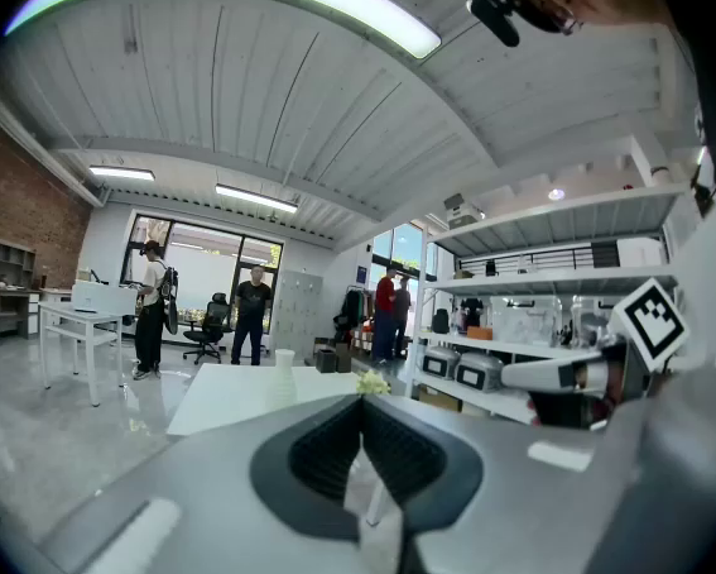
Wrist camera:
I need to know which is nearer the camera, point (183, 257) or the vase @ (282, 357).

vase @ (282, 357)

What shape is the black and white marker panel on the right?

The marker panel is square and tilted onto a corner.

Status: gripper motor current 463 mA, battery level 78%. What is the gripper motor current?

463 mA

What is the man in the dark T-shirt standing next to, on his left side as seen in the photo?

He is standing next to a black office chair.

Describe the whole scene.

This is a bright workshop or office with a white ceiling, large windows and a shiny floor. Several people are standing in the background, with white tables on the left and in the middle and a white shelving unit on the right. A dark gripper is at the bottom of the view.

